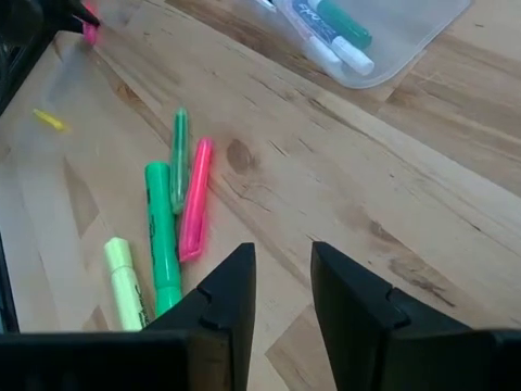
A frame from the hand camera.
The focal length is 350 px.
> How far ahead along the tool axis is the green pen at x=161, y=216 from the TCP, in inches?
The green pen at x=161, y=216: 4.7 inches.
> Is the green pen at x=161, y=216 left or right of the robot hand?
Left, as far as I can tell.
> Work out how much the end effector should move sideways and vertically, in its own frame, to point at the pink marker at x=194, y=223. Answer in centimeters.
It's 4.8 centimeters left and 4.0 centimeters down in the gripper's frame.
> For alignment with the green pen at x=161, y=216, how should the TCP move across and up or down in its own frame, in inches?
To line the gripper up with the green pen at x=161, y=216 in its own frame, it should move 2.8 inches left and 1.6 inches down.
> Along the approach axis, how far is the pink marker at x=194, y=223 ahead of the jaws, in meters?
0.109 meters more.
